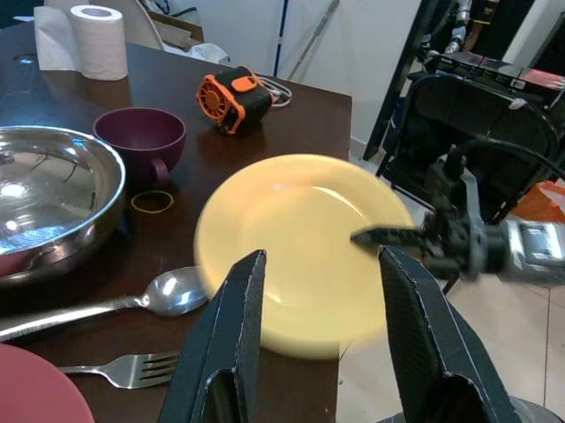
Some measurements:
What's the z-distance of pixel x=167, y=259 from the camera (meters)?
About 0.343 meters
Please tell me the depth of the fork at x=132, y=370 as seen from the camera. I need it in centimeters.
About 25.9 centimeters
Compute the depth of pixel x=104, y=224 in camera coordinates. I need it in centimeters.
About 30.0 centimeters
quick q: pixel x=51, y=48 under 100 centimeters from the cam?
Yes
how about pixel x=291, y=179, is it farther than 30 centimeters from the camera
Yes
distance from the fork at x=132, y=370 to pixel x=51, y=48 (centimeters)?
About 59.5 centimeters
